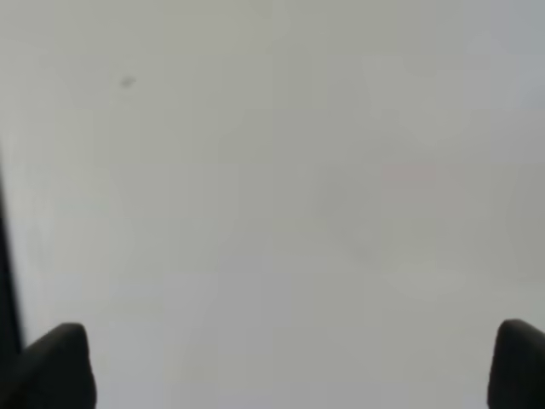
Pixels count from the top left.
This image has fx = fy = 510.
Work out how far pixel <456, 151> is from pixel <140, 176>.
A: 0.309 metres
B: 0.158 metres
C: 0.434 metres
D: 0.221 metres
B

How far into the scene is pixel <321, 307>, counting from the camera?
A: 0.028 metres
B: 0.059 metres
C: 0.265 metres
D: 0.125 metres
C

Could you check if pixel <306, 179> is closer to the camera than 0.35 metres?
A: No
B: Yes
B

Depth to pixel <140, 176>, please.
A: 0.263 metres
B: 0.433 metres
A

How far does pixel <456, 151> lie from the point of view of this shot?
A: 0.249 metres
B: 0.160 metres
A

what depth is pixel <368, 93> at
A: 0.139 metres
B: 0.248 metres
C: 0.442 metres
D: 0.078 metres
B

Report the depth value at pixel <409, 343>.
A: 0.264 metres
B: 0.445 metres
C: 0.157 metres
A

camera to pixel <380, 181> distance pls
A: 0.516 metres
B: 0.254 metres
B

